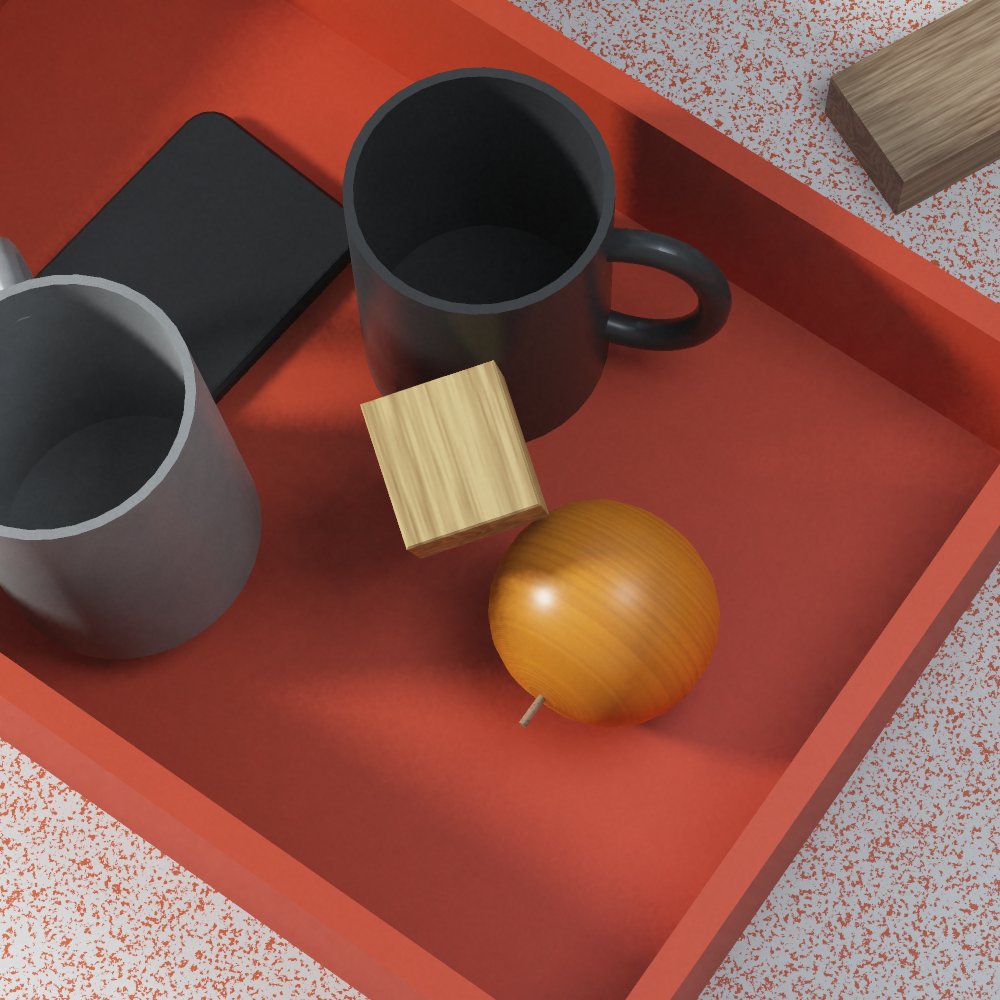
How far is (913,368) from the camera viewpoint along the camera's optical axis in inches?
38.36

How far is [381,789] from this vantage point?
3.123 feet

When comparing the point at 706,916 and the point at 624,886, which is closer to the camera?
the point at 706,916

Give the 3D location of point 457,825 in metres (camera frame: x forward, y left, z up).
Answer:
(0.948, 0.013, -0.097)

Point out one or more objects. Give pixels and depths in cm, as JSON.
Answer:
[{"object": "mug", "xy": [98, 451], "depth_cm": 97.5}]

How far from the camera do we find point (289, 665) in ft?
3.169

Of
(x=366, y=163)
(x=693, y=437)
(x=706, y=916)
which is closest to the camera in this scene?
(x=706, y=916)

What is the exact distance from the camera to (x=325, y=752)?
3.137ft

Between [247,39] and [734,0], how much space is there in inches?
6.31

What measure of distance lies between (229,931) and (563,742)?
0.114 m

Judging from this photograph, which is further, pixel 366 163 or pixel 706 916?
pixel 366 163

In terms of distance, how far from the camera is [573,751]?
0.955 m

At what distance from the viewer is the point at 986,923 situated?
93.8cm

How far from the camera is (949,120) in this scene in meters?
1.001

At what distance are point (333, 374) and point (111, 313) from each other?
0.106 meters

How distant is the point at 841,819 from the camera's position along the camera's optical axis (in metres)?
0.950

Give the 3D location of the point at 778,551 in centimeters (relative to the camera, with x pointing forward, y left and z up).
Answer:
(97.6, -8.5, -1.6)

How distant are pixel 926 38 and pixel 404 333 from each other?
21.1cm
